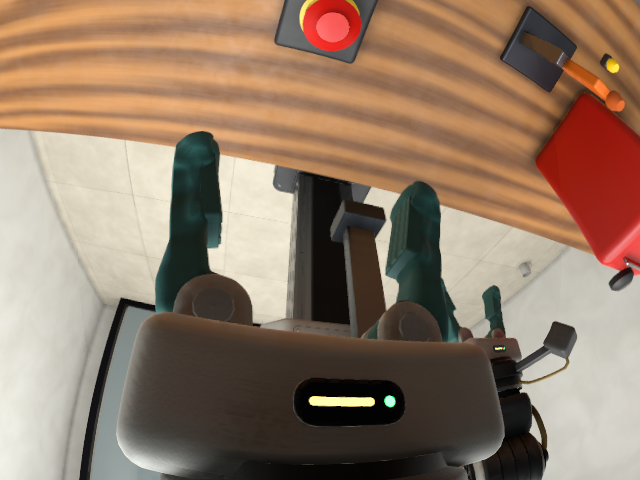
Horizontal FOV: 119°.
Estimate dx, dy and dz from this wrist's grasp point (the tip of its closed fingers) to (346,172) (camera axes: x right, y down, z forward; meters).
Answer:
(0.052, -0.100, 0.441)

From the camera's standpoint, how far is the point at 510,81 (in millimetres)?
404

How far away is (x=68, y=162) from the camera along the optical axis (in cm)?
134.0

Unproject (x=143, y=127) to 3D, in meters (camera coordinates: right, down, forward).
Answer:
(-0.316, -0.201, 0.465)

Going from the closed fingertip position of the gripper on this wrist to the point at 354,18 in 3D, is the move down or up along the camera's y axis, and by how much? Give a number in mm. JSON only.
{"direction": "up", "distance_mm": 225}

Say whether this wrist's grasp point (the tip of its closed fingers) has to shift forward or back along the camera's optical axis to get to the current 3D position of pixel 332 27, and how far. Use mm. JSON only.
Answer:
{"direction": "forward", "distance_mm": 163}

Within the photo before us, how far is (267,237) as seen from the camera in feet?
6.13

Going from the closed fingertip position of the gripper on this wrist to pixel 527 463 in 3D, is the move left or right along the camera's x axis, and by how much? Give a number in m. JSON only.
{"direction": "right", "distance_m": 0.173}

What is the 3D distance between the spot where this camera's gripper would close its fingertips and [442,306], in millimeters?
70

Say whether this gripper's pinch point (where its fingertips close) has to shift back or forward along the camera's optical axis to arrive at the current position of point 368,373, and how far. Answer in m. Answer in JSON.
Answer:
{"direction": "back", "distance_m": 0.072}

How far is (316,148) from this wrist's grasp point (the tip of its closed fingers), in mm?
422

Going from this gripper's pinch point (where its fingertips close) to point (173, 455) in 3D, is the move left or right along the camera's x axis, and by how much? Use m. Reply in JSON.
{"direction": "left", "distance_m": 0.017}

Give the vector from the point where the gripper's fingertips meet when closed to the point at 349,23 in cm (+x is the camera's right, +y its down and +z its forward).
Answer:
(3.6, -21.8, 16.6)

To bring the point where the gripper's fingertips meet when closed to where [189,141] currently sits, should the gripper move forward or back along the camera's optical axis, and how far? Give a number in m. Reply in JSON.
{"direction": "back", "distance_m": 0.026}

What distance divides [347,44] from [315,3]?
0.06m

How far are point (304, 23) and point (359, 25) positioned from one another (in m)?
0.06

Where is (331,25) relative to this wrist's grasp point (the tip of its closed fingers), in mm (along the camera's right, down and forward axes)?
(16, -209, 161)

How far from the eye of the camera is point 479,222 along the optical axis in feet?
5.87

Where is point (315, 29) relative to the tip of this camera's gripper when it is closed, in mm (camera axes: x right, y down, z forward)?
(-2, -212, 172)

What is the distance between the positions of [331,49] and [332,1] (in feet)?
0.20
